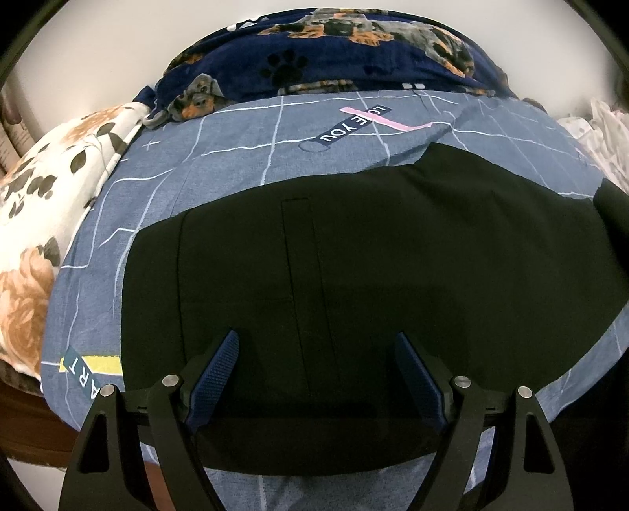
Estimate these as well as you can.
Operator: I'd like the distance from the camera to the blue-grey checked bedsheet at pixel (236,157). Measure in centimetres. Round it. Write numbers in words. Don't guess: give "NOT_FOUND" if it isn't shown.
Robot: Twenty-five centimetres.
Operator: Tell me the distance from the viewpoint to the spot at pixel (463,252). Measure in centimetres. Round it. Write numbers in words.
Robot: Fourteen centimetres.
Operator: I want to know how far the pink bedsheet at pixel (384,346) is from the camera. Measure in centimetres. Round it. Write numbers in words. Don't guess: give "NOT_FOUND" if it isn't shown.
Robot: NOT_FOUND
